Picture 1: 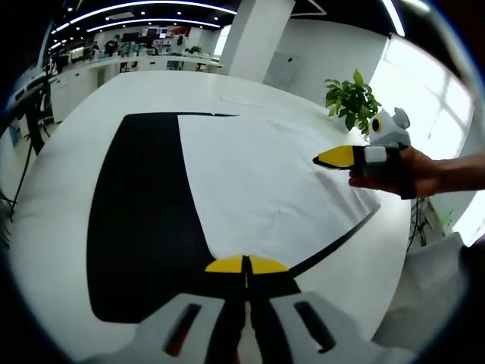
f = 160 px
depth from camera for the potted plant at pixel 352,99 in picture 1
Looks like 63.5 centimeters.
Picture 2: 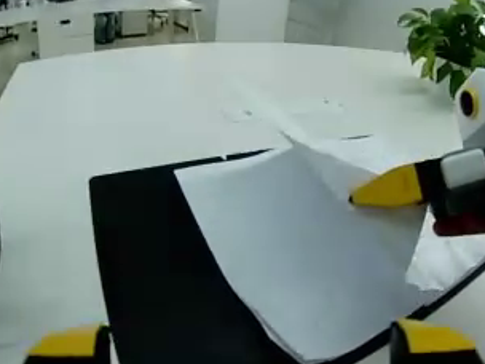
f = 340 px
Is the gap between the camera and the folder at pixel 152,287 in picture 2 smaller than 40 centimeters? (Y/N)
Y
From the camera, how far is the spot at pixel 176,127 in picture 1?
I'd say 24.1 centimeters.
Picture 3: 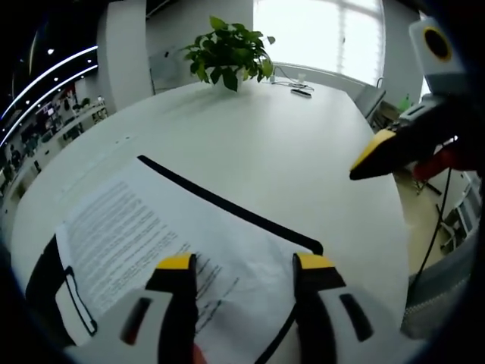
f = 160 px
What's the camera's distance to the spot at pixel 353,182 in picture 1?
Roughly 20.6 centimeters from the viewpoint.
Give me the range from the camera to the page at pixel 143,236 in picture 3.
I'd estimate 12.9 centimeters.
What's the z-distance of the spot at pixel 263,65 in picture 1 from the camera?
Maybe 236.9 centimeters.
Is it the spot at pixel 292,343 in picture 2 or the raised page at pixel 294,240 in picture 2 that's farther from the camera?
Probably the raised page at pixel 294,240 in picture 2.
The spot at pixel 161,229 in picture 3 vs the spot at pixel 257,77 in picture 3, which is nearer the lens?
The spot at pixel 161,229 in picture 3 is nearer.
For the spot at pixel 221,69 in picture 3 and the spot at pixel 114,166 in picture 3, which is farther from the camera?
The spot at pixel 221,69 in picture 3 is deeper.
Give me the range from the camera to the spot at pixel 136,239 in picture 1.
It's about 10.4 centimeters away.
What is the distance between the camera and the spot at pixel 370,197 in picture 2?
That's 21.4 centimeters.
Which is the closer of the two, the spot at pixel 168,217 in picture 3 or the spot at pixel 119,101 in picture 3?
The spot at pixel 168,217 in picture 3 is in front.
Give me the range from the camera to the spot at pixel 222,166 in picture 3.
About 22.4 centimeters from the camera.
